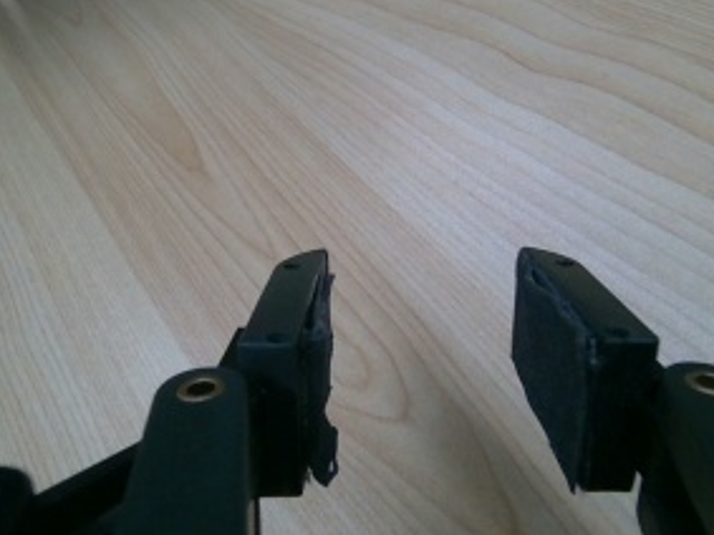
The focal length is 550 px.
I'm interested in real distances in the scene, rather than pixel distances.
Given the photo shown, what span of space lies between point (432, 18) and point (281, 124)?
73mm

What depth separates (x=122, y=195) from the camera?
206 millimetres

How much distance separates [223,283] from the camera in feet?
0.57

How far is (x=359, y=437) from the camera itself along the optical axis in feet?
0.46

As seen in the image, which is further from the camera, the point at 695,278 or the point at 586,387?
the point at 695,278

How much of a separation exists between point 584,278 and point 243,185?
135 mm

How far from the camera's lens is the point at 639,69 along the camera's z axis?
0.17m

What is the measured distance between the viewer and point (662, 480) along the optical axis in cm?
6.6

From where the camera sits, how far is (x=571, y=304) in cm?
7.7

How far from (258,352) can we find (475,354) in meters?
0.08

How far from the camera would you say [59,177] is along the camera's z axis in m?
0.22

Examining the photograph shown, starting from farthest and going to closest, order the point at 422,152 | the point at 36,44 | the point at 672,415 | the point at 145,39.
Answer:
1. the point at 36,44
2. the point at 145,39
3. the point at 422,152
4. the point at 672,415

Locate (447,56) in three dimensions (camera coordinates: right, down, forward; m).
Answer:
(0.033, -0.077, 0.198)

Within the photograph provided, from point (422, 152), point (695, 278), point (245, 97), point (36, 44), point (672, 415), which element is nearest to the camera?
point (672, 415)

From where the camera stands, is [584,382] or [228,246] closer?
[584,382]

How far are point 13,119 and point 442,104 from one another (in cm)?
19.4

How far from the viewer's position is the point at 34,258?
0.660 ft

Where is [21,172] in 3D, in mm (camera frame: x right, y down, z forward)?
(-137, -39, 228)

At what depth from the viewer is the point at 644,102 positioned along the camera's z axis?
0.17 metres

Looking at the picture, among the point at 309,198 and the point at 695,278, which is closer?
the point at 695,278

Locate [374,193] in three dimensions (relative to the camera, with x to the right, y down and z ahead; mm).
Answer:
(6, -24, 176)

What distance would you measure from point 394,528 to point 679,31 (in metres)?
0.18

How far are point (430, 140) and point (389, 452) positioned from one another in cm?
10.0
